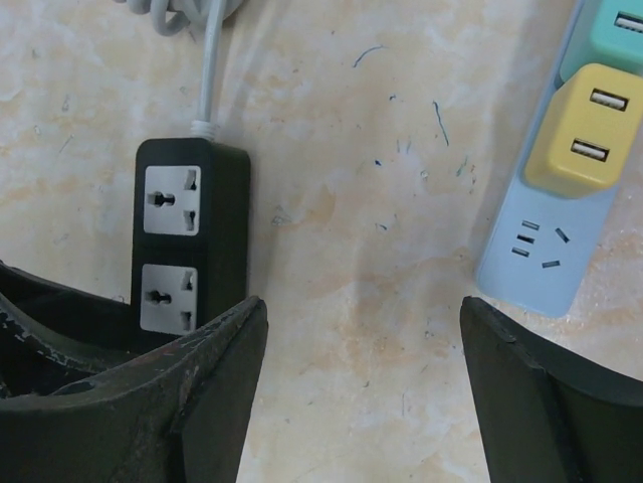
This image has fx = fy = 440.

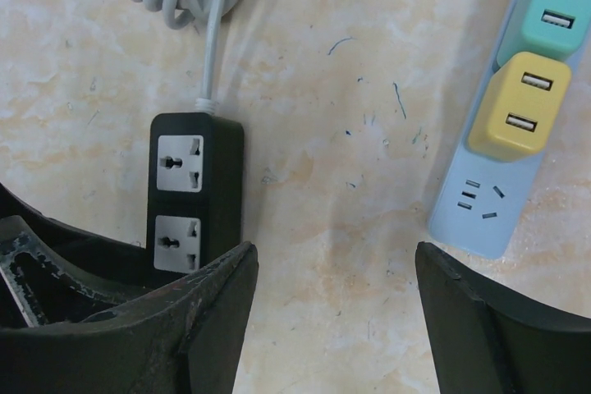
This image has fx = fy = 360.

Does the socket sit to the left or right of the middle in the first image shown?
right

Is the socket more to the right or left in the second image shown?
right

